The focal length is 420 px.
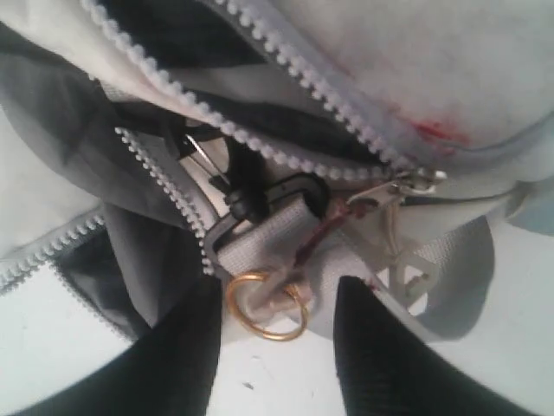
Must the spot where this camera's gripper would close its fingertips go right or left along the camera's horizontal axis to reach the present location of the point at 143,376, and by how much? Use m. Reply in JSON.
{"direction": "left", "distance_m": 0.023}

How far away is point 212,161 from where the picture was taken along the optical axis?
13.5 centimetres

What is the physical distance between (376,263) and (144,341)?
0.291 ft

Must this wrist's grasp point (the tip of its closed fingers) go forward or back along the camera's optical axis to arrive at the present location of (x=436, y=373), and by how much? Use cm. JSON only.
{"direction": "back", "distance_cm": 4.6}

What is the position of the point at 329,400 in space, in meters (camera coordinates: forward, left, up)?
(0.222, -0.027, -0.110)

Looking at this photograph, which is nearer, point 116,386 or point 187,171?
point 116,386

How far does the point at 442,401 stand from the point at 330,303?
0.267 feet

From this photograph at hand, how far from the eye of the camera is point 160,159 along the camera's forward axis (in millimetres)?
140

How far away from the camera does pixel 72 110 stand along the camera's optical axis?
0.136m

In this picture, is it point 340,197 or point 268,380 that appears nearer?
point 340,197

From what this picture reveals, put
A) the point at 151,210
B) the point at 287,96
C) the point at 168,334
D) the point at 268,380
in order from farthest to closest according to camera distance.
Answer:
the point at 268,380 > the point at 151,210 > the point at 287,96 > the point at 168,334

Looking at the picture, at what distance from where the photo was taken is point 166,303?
15.8 cm

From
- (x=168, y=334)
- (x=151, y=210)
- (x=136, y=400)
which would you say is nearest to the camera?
(x=136, y=400)

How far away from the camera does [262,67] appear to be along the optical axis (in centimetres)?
11.1

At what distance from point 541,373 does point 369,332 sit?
0.186m

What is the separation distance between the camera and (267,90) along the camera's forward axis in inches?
4.37

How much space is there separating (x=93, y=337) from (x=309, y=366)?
11.0 cm

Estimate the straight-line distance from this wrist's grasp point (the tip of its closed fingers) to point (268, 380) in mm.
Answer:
124

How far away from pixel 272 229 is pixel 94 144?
64mm

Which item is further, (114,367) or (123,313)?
(123,313)

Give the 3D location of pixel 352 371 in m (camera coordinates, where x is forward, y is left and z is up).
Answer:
(0.098, -0.018, -0.042)

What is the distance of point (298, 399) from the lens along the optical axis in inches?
8.80

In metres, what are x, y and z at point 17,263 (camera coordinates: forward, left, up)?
(0.169, 0.102, -0.029)

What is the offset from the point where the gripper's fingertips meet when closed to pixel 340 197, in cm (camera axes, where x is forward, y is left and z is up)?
(1.3, -1.8, 2.9)

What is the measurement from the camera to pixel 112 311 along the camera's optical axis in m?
0.168

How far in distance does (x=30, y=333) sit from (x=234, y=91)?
0.597ft

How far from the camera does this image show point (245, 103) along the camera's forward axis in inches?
4.32
